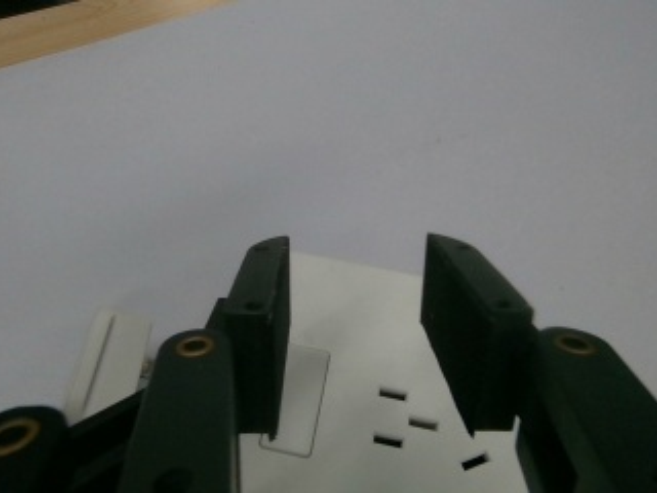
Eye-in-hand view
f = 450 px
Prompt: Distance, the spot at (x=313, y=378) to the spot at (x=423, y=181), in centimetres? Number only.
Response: 11.9

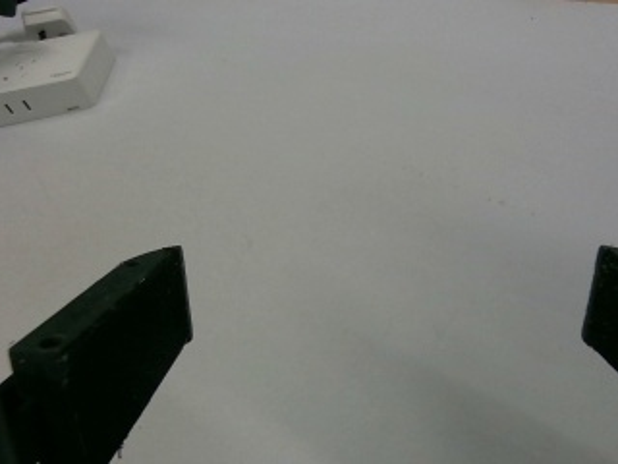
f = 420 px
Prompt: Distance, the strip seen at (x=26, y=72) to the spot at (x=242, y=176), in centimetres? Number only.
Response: 21.2

